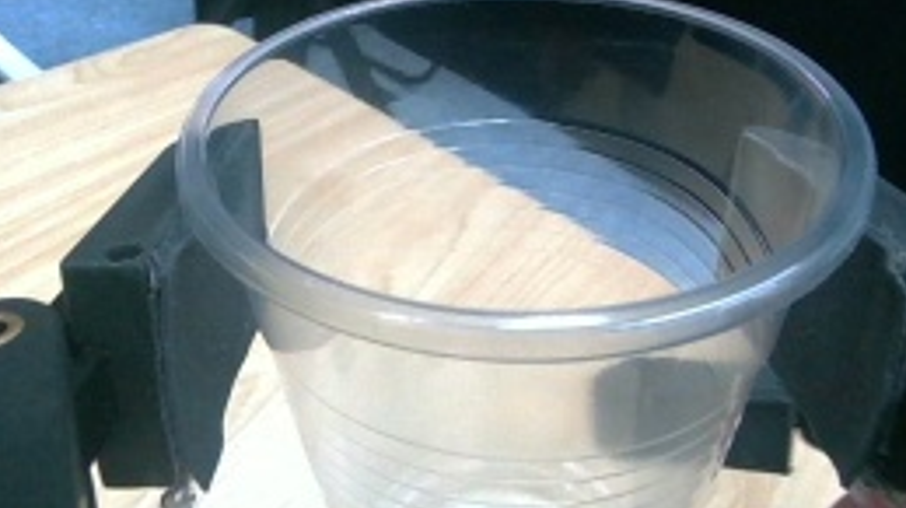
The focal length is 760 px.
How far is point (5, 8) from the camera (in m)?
1.687
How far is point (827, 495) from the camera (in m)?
0.293
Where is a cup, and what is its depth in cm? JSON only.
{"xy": [568, 162], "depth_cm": 13.7}
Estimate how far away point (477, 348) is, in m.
0.061
